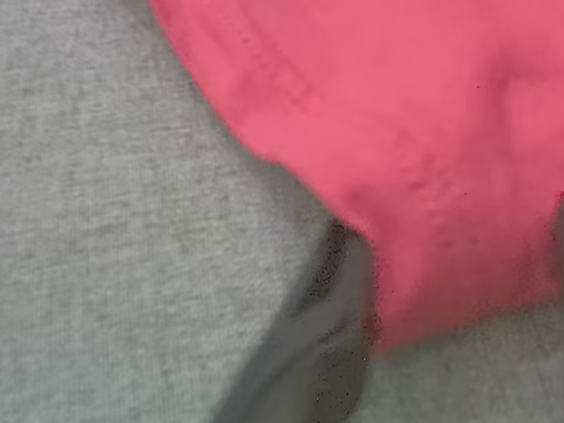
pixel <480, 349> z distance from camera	105 mm
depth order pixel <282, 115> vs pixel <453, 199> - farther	pixel <282, 115>
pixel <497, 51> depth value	130 mm
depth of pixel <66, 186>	129 mm
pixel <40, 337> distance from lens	114 mm
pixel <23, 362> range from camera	112 mm
